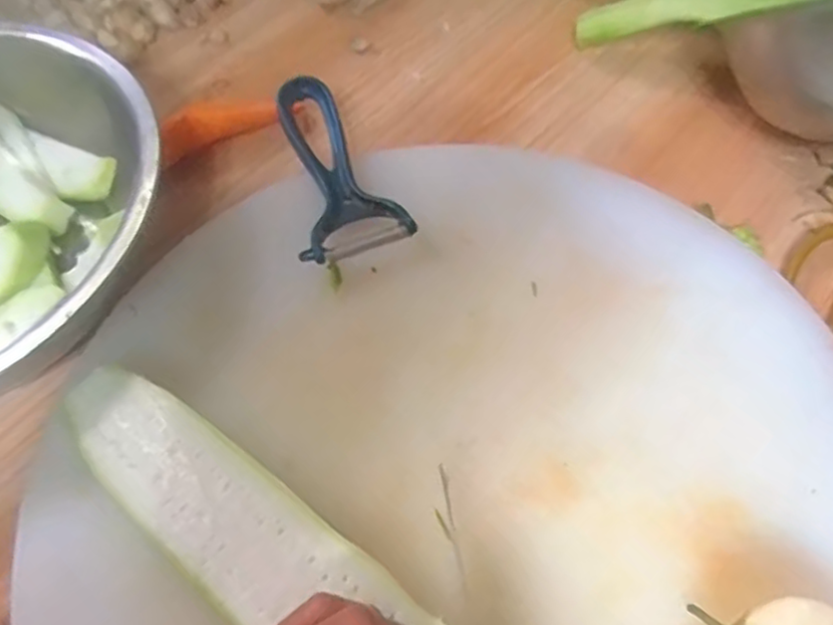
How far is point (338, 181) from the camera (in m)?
0.398
